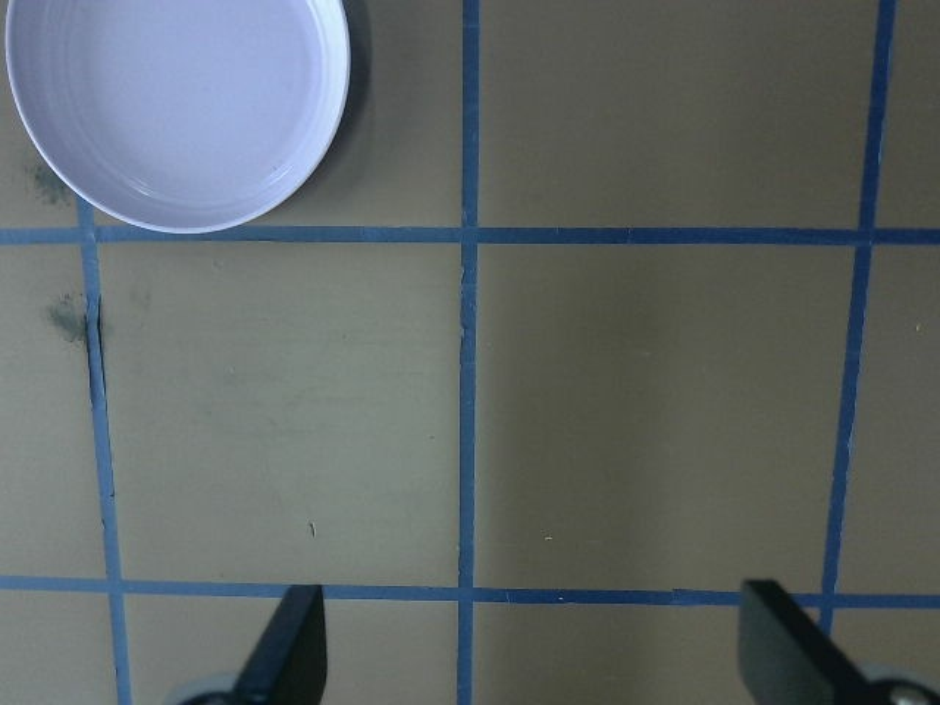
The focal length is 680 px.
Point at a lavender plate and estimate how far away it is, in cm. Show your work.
Position in the image: (178, 103)
Opposite edges: (21, 116), (341, 116)
Apparent size = 341 − 21 = 320 px
True size ≈ 18.4 cm
Distance = focal length × true size / apparent size = 680 × 18.4 / 320 = 39.1 cm
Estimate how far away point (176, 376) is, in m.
0.437
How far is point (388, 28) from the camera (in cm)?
39.9
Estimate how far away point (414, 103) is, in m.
0.406
